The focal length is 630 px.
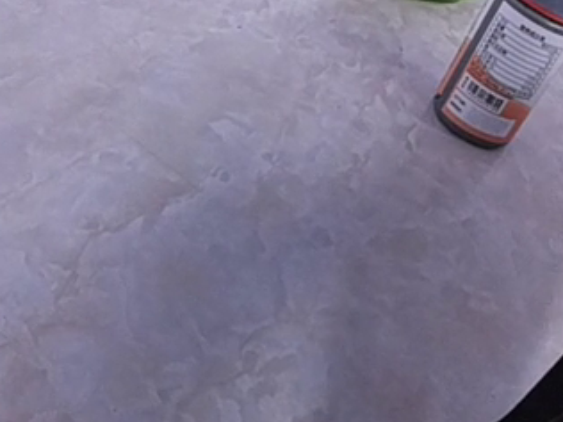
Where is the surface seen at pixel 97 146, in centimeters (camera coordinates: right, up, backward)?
(-8.0, 2.9, -26.8)

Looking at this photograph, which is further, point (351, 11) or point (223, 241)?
point (351, 11)

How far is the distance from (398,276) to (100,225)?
124mm

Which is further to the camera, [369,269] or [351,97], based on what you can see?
[351,97]

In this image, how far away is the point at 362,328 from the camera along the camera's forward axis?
0.240m

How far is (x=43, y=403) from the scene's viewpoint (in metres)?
0.186

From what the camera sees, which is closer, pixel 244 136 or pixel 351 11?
pixel 244 136

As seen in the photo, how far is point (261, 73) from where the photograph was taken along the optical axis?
33.5 cm

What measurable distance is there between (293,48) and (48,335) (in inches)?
8.92

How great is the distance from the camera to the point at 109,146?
0.270 meters

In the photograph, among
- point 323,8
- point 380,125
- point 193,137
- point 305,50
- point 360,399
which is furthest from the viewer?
point 323,8

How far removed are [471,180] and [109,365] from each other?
0.694ft

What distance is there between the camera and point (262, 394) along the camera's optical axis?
0.209 m

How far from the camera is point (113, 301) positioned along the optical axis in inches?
8.61

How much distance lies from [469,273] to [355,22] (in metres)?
0.206

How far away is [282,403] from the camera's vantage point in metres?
0.208

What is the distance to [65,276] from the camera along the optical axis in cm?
21.9

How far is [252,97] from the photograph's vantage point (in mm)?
320

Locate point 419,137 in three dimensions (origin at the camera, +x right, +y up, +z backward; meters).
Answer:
(0.074, 0.040, -0.336)

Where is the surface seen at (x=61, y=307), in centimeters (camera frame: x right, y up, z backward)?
(-7.8, -3.2, -21.1)

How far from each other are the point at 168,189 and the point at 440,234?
126 millimetres

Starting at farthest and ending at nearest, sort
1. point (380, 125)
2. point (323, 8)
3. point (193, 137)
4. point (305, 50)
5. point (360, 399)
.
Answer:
point (323, 8) > point (305, 50) > point (380, 125) > point (193, 137) > point (360, 399)

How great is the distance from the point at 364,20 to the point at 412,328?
9.55 inches
